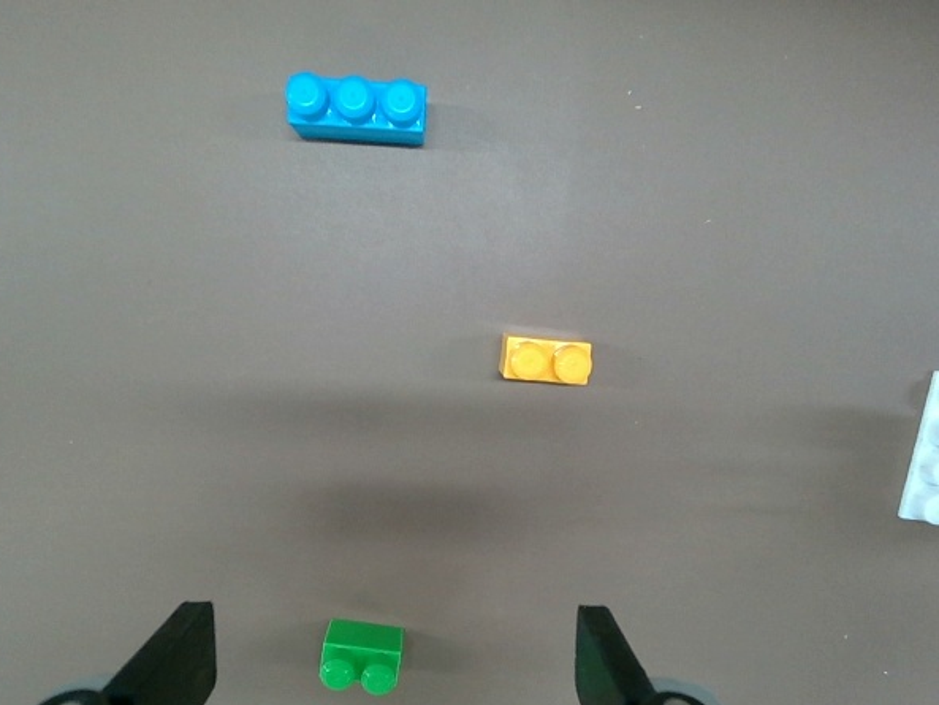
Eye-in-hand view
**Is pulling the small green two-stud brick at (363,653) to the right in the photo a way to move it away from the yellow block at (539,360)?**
No

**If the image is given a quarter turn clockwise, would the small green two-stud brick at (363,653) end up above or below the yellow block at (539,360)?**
Above

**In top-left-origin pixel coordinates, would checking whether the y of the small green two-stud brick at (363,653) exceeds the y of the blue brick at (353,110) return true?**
Yes

